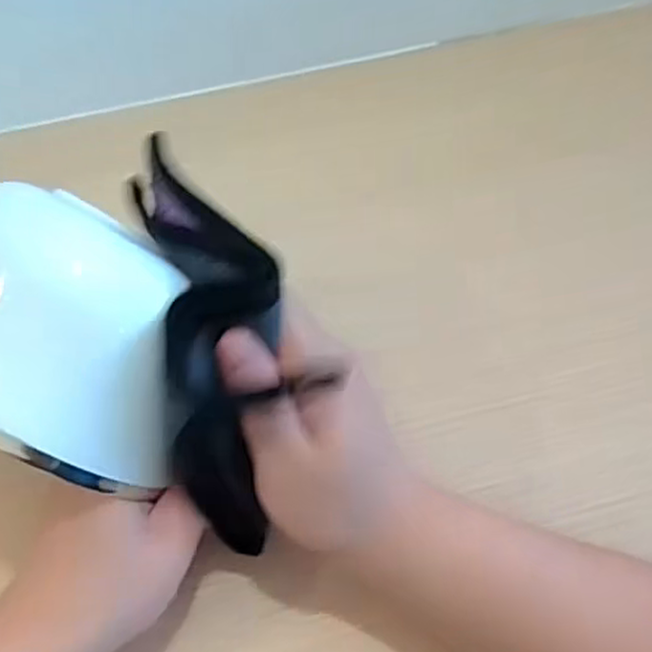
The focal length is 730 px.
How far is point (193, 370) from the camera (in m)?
0.285
